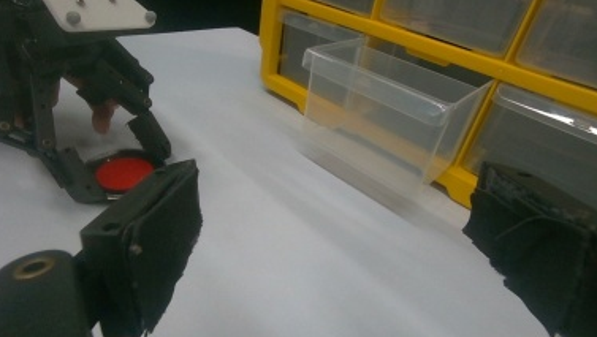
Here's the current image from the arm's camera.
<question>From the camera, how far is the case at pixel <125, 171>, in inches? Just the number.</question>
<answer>10.3</answer>
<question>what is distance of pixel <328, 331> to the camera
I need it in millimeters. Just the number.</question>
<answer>189</answer>
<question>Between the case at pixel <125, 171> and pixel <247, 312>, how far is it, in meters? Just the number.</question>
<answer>0.147</answer>
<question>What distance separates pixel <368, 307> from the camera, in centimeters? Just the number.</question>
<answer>20.5</answer>
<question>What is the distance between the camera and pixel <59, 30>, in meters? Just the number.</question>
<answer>0.212</answer>
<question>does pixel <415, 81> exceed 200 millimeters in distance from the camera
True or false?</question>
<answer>True</answer>
